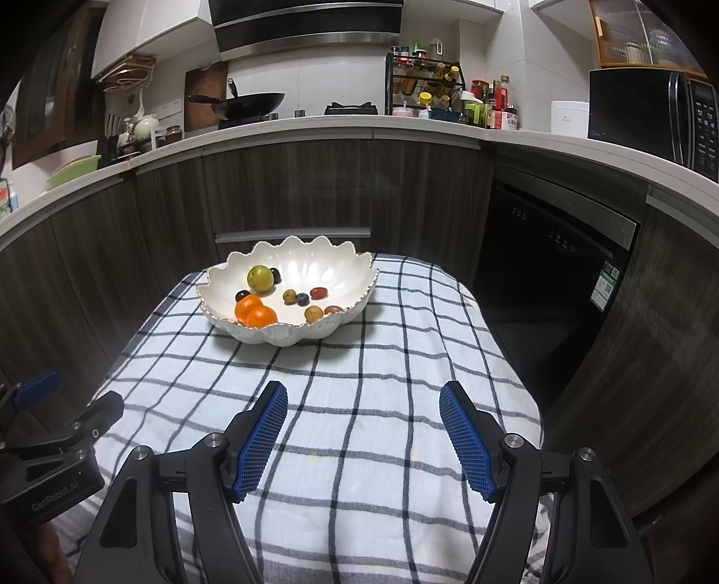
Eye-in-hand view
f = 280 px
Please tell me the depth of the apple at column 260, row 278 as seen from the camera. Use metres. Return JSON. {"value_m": 0.444}
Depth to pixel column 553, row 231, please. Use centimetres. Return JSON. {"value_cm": 49.3}
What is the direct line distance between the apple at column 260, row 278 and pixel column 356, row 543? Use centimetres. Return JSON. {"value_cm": 40.6}
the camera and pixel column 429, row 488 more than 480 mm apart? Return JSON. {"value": false}
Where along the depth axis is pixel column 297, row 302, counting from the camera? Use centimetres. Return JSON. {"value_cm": 44.0}
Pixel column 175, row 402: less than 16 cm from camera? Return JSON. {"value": false}
